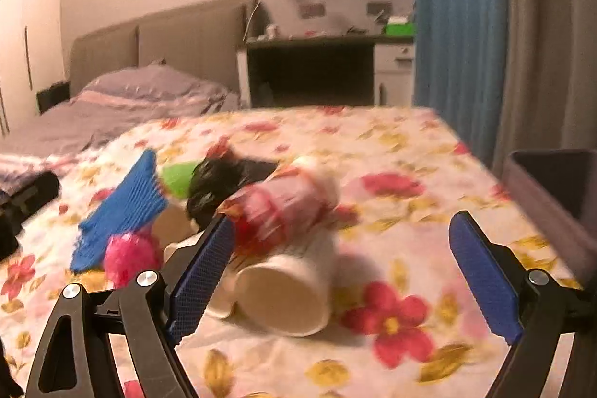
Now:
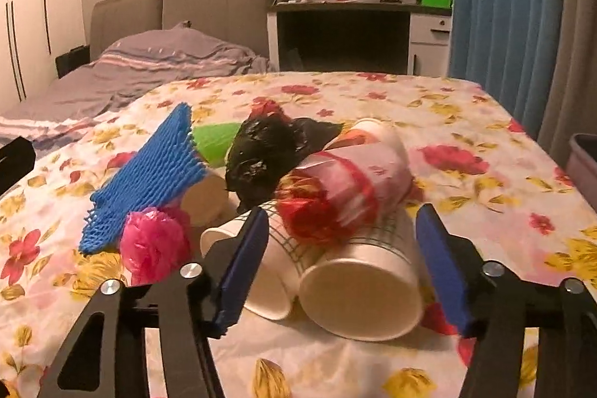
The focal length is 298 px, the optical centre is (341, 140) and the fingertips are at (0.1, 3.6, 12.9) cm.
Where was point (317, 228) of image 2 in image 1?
[243, 244]
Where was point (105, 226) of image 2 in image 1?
[91, 249]
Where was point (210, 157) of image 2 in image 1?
[178, 190]
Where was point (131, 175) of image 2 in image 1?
[110, 207]
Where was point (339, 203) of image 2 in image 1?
[256, 224]
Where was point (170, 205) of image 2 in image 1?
[143, 230]
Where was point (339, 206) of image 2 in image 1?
[256, 226]
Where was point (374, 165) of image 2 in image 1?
[284, 194]
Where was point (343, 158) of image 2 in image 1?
[262, 188]
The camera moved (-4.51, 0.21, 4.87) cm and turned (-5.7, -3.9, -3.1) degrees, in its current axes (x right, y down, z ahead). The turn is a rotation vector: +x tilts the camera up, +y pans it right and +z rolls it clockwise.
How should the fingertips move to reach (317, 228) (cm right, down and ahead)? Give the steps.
Match in image 1: (243, 244)
Lens distortion: too large to triangulate
Estimated depth ≈ 14.4 cm
Right of the camera ≈ -1.2 cm
Down from the camera ≈ 4.4 cm
From the fingertips = (right, down, depth) − fingertips = (-1.2, 4.4, 14.4) − (0.1, 3.6, 12.9) = (-1.3, 0.8, 1.5) cm
Between the fingers? maybe
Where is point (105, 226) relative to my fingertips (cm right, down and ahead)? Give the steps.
Match in image 1: (91, 249)
Lens distortion: too large to triangulate
Estimated depth ≈ 20.4 cm
Right of the camera ≈ -22.0 cm
Down from the camera ≈ 8.0 cm
From the fingertips = (right, down, depth) − fingertips = (-22.0, 8.0, 20.4) − (0.1, 3.6, 12.9) = (-22.1, 4.4, 7.5) cm
Between the fingers? no
